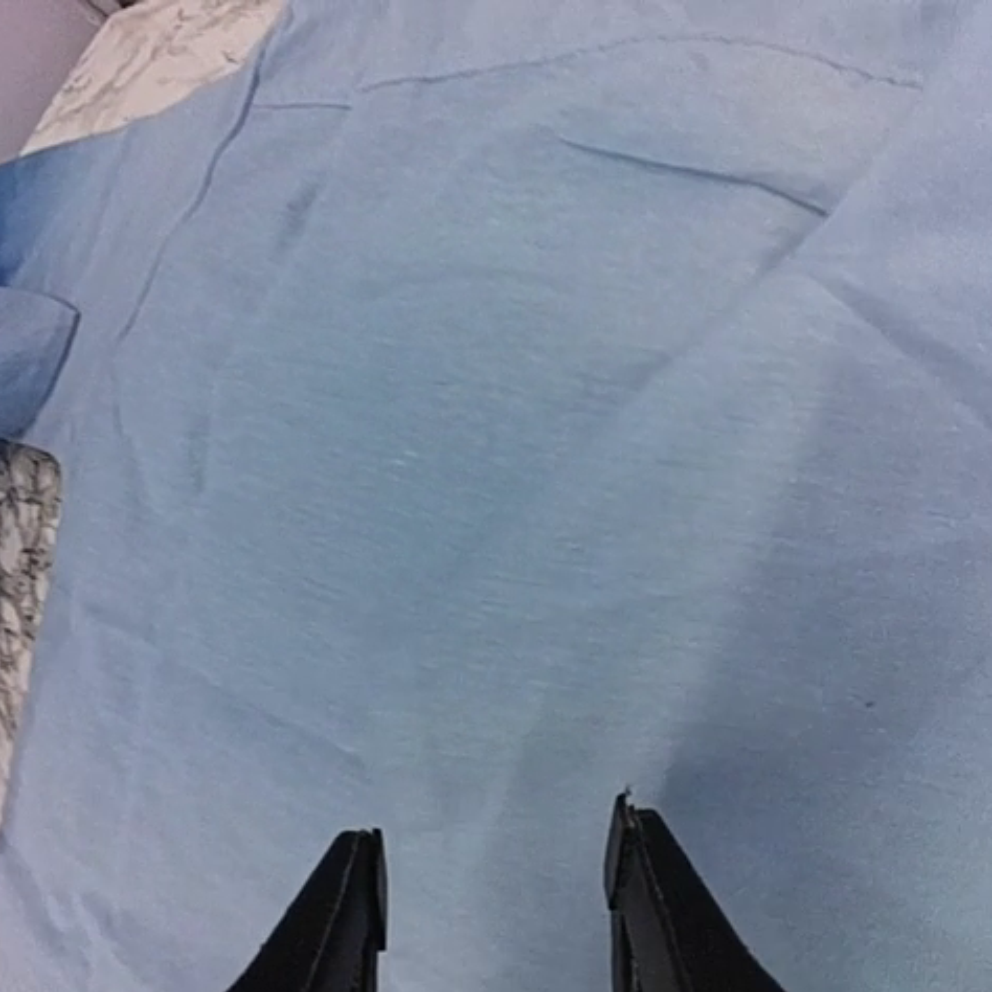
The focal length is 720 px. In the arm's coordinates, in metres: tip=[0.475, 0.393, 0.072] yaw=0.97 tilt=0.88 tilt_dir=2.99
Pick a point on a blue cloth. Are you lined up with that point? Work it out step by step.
Blue cloth: pixel (587, 398)
Going straight down, the gripper lands at: (580, 821)
Offset right in the picture ≈ 0.006 m
Offset up in the picture ≈ 0.087 m
Picture right, in the arm's axes = (cos(yaw), sin(yaw)) = (cos(0.97), sin(0.97)) = (0.565, 0.825)
Picture up, in the arm's axes = (-sin(yaw), cos(yaw)) = (-0.825, 0.565)
Move = offset right × picture right + offset up × picture up = 0.006 × (0.565, 0.825) + 0.087 × (-0.825, 0.565) = (-0.068, 0.054) m
Target = tip + move = (0.475, 0.393) + (-0.068, 0.054) = (0.407, 0.447) m
Length of the move = √((-0.068)² + 0.054²) = 0.087 m
Lined up (within 0.02 m)? 0.087 ≥ 0.02, so no
